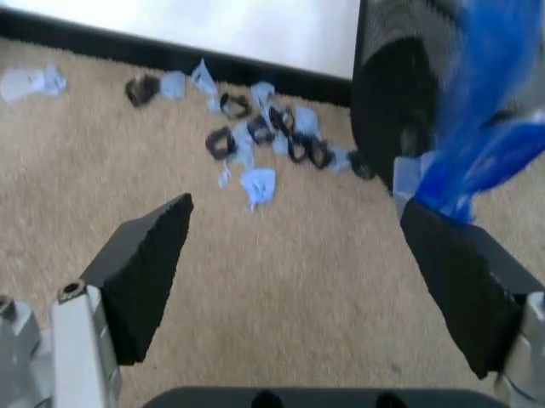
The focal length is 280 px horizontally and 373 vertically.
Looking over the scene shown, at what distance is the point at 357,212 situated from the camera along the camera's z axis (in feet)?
1.61

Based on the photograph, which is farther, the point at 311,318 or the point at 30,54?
the point at 30,54

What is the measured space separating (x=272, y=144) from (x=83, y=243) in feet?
1.08

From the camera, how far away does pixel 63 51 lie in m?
0.56

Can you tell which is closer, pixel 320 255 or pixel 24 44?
pixel 320 255

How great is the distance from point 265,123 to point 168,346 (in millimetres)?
336

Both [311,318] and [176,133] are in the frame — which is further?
[176,133]

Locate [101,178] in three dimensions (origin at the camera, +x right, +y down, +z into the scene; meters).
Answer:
(-0.278, -0.032, 0.449)

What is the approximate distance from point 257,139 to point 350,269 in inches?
9.48

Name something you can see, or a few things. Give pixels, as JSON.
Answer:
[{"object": "bin", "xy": [396, 94]}]

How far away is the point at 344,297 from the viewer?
0.42 metres

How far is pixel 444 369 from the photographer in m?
0.40

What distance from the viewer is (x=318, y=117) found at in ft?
1.86

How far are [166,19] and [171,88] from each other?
0.09 metres

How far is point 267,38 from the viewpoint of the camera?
0.52m

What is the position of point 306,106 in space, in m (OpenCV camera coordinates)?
(0.072, -0.153, 0.577)

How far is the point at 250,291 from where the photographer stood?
406 millimetres

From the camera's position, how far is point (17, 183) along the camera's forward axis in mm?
425
